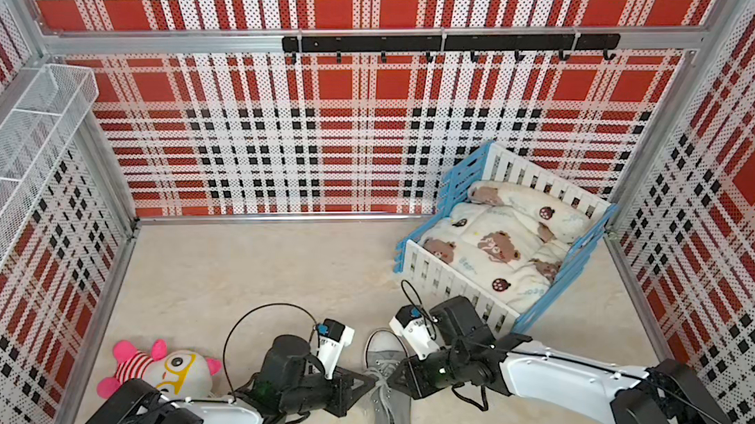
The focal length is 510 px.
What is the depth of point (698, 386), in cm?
49.4
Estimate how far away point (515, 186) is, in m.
1.092
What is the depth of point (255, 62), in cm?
97.2
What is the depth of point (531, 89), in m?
1.022
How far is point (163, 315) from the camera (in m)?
1.069
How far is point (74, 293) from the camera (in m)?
1.050
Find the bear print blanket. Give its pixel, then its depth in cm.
(517, 246), 103.7 cm
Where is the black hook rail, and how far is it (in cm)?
(337, 43), 89.5 cm
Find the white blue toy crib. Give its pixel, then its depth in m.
(503, 232), 1.051 m
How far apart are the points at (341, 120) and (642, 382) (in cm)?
78.8
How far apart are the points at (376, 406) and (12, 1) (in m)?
0.911
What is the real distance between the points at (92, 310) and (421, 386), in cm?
76.3
